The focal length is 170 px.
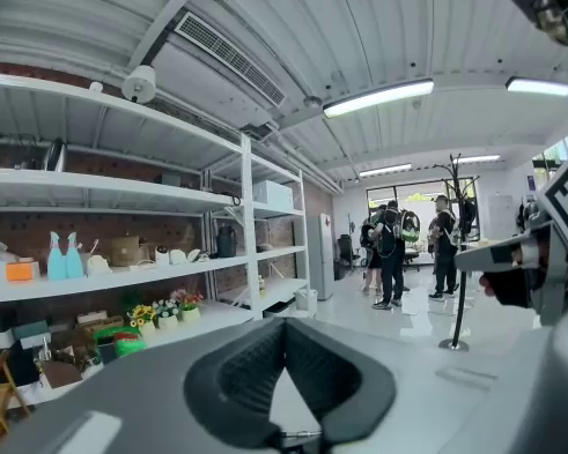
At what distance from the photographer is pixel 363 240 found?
9.035ft

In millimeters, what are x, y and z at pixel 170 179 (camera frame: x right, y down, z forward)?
(-586, -253, 807)

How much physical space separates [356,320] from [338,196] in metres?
4.189

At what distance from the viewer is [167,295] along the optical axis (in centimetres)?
121.7

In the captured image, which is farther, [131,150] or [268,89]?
[268,89]

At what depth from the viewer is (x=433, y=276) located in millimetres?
3166

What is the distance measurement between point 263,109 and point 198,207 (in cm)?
132.1

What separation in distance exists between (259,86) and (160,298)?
2.062 meters

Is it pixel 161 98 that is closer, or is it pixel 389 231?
pixel 161 98

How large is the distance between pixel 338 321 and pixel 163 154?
2.539m

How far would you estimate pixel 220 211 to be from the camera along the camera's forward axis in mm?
1701

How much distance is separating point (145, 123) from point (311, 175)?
324.5 cm

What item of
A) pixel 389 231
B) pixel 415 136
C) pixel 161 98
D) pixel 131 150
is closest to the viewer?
pixel 131 150

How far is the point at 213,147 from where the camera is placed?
1.185 metres

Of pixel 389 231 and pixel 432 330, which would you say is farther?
pixel 389 231

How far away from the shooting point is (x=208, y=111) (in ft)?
5.249

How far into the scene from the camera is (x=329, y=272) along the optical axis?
2935mm

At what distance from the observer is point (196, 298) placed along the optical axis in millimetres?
1045

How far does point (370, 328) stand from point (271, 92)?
275.6cm

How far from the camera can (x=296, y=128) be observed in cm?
262.3

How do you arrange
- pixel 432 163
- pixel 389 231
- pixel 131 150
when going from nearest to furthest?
pixel 131 150 → pixel 389 231 → pixel 432 163

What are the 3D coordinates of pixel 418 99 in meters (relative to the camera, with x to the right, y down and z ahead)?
(1.808, -1.756, 1.754)

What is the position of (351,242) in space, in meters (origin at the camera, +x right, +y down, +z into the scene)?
(2.005, 0.439, 5.028)
